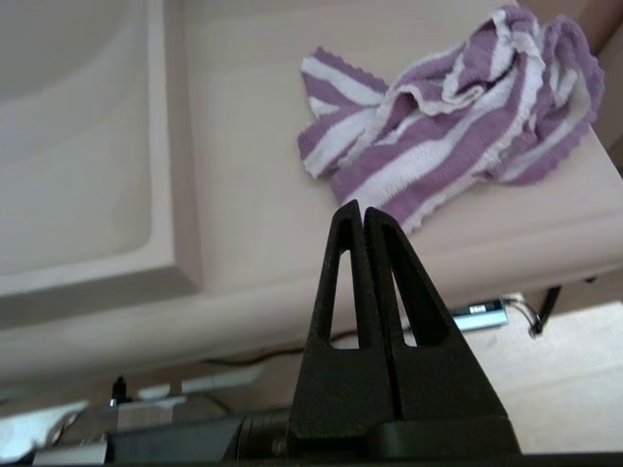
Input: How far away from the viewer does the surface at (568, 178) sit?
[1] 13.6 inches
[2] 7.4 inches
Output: [1] 13.6 inches
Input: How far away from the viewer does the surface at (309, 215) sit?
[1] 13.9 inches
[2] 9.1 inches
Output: [1] 13.9 inches
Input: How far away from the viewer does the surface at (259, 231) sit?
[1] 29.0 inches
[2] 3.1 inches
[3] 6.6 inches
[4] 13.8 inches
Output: [4] 13.8 inches
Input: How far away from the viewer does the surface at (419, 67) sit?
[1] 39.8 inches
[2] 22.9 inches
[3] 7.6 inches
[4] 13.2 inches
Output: [4] 13.2 inches
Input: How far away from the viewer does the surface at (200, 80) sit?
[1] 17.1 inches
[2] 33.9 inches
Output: [1] 17.1 inches
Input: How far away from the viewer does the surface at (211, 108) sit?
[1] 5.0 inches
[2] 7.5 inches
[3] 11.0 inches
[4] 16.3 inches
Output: [4] 16.3 inches
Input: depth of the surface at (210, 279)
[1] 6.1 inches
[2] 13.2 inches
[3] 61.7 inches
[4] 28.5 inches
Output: [2] 13.2 inches
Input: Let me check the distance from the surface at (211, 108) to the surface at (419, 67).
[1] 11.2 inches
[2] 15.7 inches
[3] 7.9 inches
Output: [3] 7.9 inches
